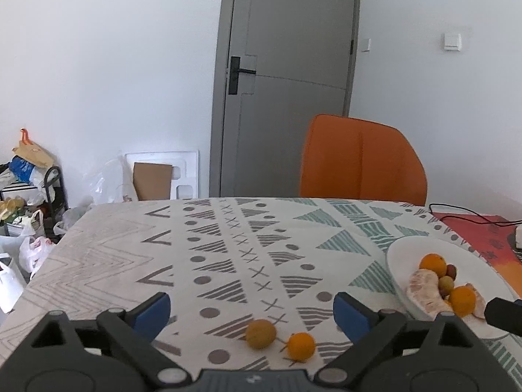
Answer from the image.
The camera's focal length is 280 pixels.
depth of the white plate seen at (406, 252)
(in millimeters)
It's 329 millimeters away.
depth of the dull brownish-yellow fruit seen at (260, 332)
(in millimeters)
It's 220 millimeters away.
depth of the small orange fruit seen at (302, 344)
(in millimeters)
It's 211 millimeters away.
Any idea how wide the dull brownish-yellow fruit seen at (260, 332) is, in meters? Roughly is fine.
0.03 meters, roughly.
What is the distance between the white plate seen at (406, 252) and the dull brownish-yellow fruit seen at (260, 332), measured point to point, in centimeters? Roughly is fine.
Roughly 23 centimeters.
